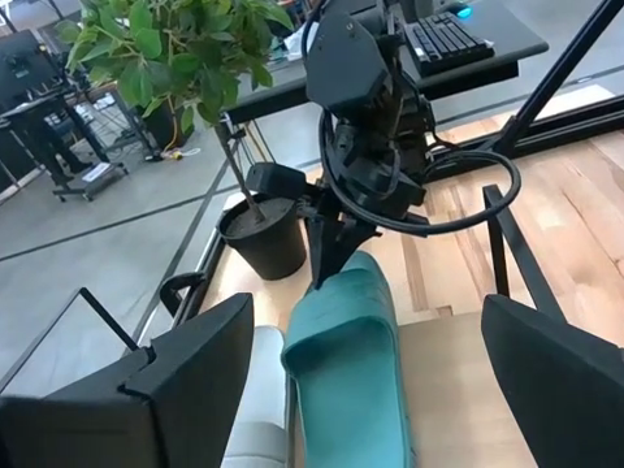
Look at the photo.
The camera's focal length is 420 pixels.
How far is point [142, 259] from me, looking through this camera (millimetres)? 2813
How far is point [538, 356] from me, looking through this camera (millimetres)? 79
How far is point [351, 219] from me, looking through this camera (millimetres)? 395
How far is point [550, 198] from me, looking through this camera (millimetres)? 553
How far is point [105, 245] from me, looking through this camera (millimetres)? 3211
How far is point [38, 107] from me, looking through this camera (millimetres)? 3815
